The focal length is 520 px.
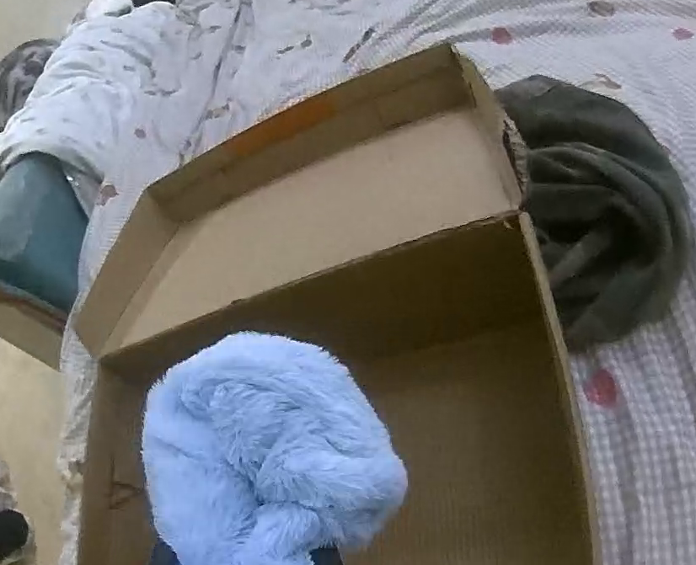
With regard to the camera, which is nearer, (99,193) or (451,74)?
(451,74)

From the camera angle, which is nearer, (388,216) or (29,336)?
(388,216)

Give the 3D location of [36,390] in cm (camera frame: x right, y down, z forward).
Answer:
(-119.1, 37.6, 170.5)

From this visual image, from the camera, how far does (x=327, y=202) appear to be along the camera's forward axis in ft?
1.078

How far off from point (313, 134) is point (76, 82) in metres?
0.696

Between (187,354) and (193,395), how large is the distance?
0.202 metres

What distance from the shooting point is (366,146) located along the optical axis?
0.382 m

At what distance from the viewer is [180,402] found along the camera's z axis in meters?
0.125

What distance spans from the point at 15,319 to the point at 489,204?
997 millimetres

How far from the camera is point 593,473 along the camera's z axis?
24.7 centimetres

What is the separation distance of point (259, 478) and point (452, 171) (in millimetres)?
219

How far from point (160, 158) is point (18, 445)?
144.0cm

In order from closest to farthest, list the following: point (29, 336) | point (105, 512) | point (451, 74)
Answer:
point (105, 512)
point (451, 74)
point (29, 336)

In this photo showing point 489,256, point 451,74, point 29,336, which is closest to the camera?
point 489,256

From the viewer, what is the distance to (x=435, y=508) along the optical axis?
0.274 meters

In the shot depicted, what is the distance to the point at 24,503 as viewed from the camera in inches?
52.16

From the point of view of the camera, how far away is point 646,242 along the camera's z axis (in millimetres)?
268

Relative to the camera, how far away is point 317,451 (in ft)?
0.376

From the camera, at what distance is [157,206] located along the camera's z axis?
44.4 centimetres

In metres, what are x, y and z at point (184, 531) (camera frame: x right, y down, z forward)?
(-0.037, 0.057, 0.104)

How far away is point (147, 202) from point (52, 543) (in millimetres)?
1233

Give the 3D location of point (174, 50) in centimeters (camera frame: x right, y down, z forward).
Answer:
(-34.6, -53.0, 102.4)

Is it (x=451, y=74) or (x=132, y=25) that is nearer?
(x=451, y=74)
